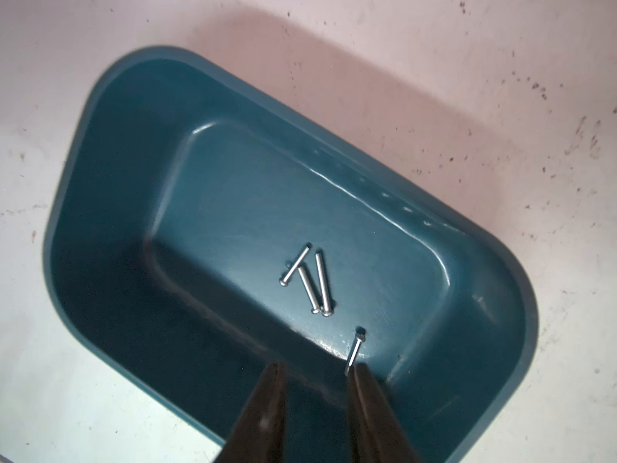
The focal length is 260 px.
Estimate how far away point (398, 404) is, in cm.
17.8
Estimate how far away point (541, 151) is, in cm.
16.3
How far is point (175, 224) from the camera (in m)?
0.20
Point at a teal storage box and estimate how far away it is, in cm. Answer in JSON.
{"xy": [244, 188], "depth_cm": 19.0}
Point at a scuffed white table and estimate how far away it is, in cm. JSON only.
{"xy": [564, 201], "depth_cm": 16.4}
